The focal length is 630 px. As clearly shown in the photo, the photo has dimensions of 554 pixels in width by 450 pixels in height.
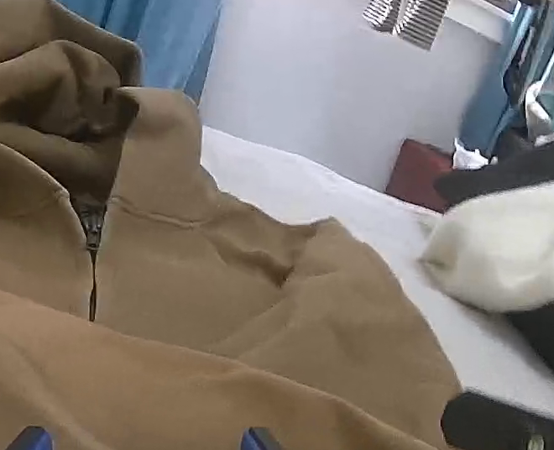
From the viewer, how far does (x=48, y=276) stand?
0.410 metres

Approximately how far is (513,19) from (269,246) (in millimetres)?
2132

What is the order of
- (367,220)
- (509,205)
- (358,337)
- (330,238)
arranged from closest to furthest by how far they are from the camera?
(358,337), (330,238), (509,205), (367,220)

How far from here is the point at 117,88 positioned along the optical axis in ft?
1.766

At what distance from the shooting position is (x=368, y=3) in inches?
87.45

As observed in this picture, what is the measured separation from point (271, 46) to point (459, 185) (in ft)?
5.248

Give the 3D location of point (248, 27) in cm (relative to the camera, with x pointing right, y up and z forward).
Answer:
(-8.1, 71.0, 219.5)

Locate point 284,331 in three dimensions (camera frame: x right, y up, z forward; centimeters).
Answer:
(0.4, -5.8, 34.5)

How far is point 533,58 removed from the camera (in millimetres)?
1590

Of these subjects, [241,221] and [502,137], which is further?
[502,137]

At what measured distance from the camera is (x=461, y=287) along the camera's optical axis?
1.930 ft

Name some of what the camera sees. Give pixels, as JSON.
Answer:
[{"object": "tan zip-front fleece hoodie", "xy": [16, 306]}]

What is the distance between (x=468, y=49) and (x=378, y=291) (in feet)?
7.163

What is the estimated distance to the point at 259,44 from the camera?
2.228 m

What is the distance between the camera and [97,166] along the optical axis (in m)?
0.538

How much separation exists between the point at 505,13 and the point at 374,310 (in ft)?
7.291

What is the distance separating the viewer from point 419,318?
424mm

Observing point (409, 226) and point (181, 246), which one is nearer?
point (181, 246)
